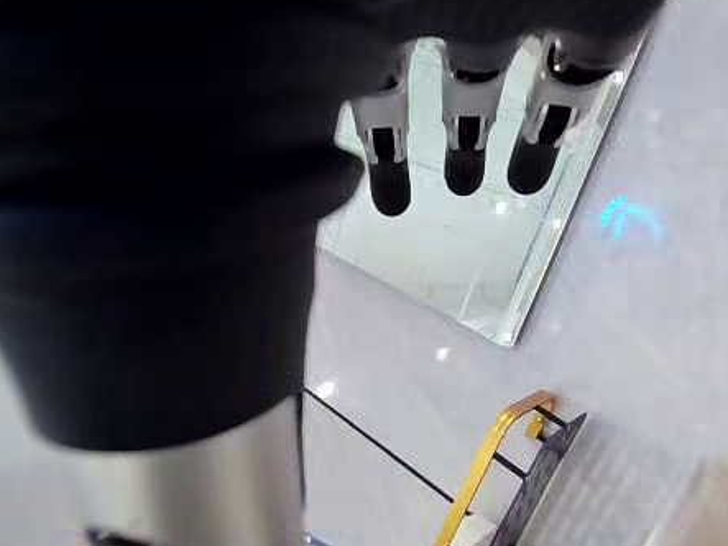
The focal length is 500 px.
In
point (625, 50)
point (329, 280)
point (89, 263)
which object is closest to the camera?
point (89, 263)

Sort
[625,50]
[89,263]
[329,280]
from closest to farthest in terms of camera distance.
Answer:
1. [89,263]
2. [625,50]
3. [329,280]

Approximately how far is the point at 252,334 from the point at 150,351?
0.012 m

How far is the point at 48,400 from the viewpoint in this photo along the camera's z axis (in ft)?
0.204

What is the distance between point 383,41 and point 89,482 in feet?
0.224

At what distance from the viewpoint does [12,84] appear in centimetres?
4.9

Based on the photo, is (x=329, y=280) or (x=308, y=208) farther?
(x=329, y=280)

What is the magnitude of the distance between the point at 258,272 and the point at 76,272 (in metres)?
0.019

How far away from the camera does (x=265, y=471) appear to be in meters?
0.069

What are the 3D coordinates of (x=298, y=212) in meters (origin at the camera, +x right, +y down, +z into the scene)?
(-0.008, -0.007, 0.062)

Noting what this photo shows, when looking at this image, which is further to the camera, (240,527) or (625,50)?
(625,50)

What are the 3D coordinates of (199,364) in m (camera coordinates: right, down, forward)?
(-0.020, 0.011, 0.062)

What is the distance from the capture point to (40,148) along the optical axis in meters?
0.052

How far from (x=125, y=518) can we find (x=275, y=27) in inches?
2.44

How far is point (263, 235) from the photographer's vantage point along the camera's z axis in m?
0.061

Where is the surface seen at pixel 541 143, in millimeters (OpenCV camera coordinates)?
(60, -43, 166)

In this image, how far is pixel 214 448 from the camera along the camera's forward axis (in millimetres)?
64

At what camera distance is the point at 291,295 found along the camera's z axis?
2.64 inches

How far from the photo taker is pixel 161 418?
0.063 metres

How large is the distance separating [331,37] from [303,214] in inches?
0.79

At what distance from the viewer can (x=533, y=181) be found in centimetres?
18.7

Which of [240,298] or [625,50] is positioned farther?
[625,50]
